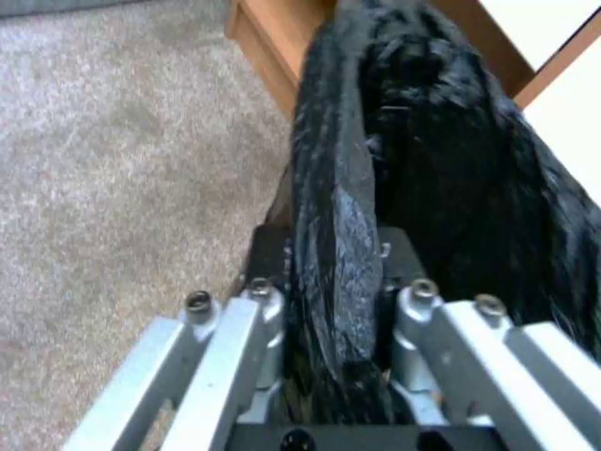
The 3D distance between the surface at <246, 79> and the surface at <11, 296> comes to 38.6 centimetres.
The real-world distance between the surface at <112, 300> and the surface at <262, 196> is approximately 21.3 centimetres.
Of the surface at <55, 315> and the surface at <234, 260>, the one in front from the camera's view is the surface at <55, 315>.
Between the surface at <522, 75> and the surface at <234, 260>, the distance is 34.6 centimetres.
